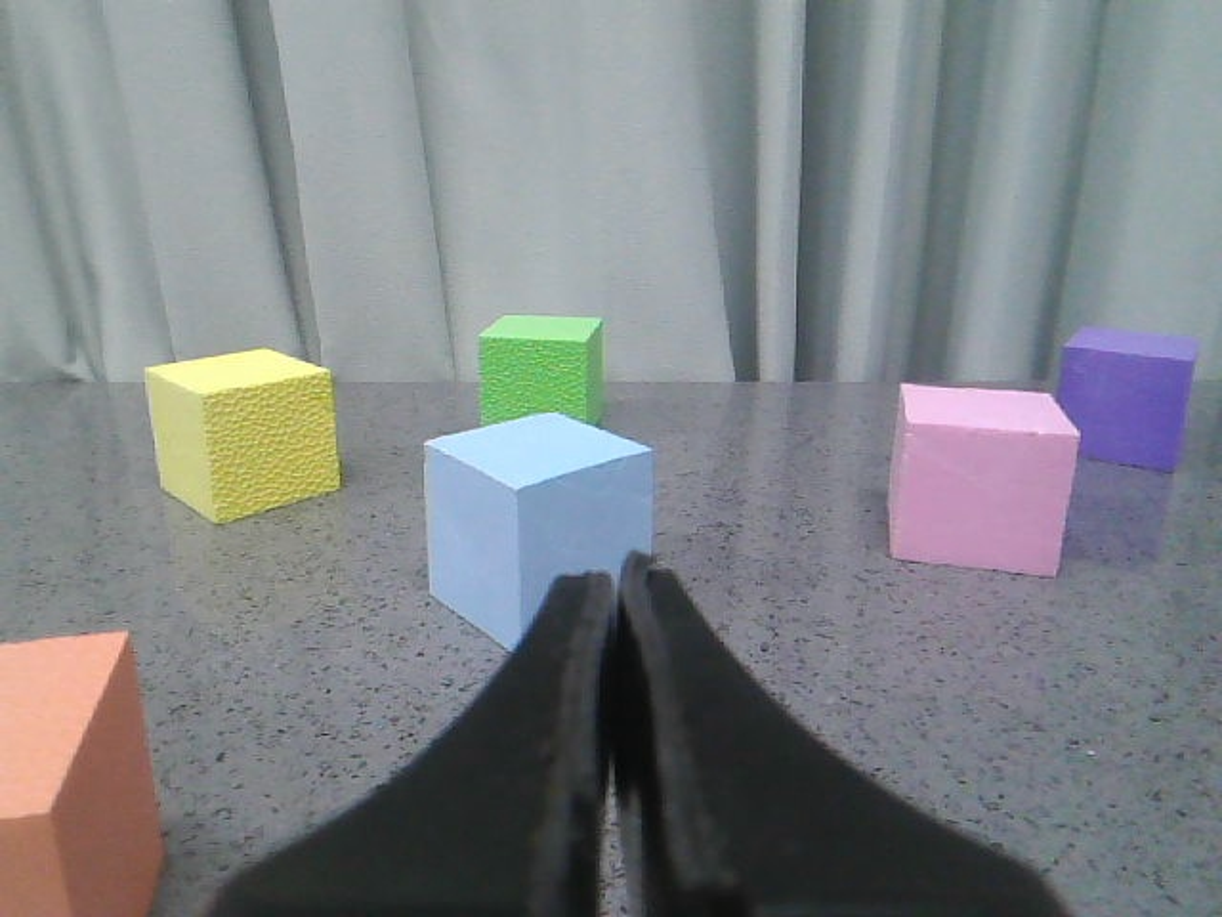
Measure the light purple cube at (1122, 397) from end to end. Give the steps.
True size ≈ 7.1 cm
Endpoints: (1112, 460), (1133, 332)
Apparent size = √((1133 − 1112)² + (460 − 332)²) = 130 px
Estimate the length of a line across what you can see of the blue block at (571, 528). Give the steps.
True size ≈ 8.1 cm
Endpoints: (429, 534), (652, 525)
Apparent size = √((652 − 429)² + (534 − 525)²) = 223 px
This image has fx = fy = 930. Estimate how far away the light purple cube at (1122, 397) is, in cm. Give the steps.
Distance = focal length × true size / apparent size = 930 × 7.1 / 130 = 50.8 cm
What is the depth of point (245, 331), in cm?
63.1
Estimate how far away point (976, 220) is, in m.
0.65
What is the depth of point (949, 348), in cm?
67.9
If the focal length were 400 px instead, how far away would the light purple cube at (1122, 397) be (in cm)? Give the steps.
Distance = focal length × true size / apparent size = 400 × 7.1 / 130 = 21.8 cm
